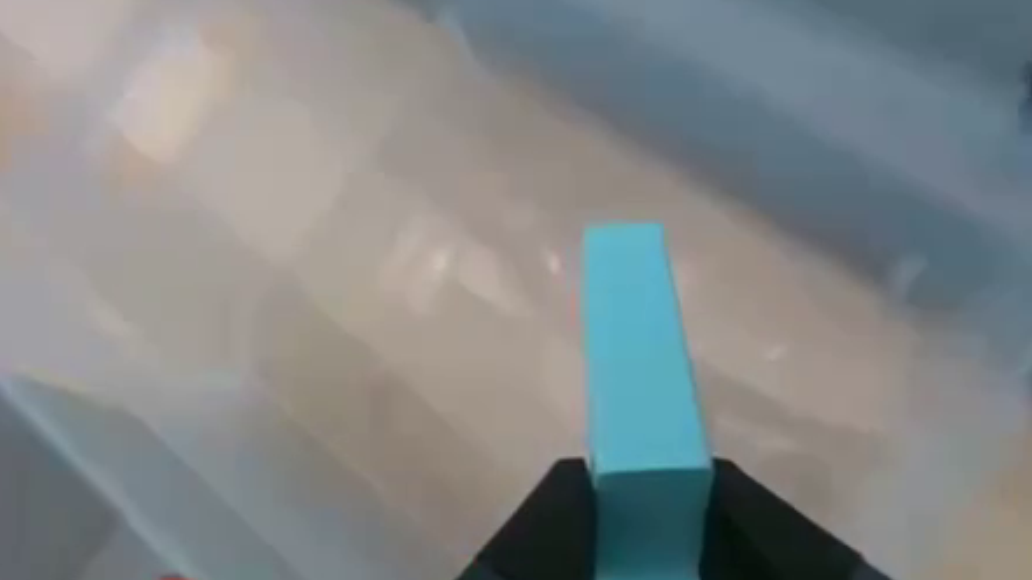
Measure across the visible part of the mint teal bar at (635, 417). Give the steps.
Actual size ~ 1.5 cm
Opposite edges: (588, 420), (702, 414)
Size in the image = sqrt((702 - 588)**2 + (420 - 414)**2) = 114 px
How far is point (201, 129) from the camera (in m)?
0.262
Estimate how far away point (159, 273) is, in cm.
25.3
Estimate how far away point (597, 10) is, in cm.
23.2
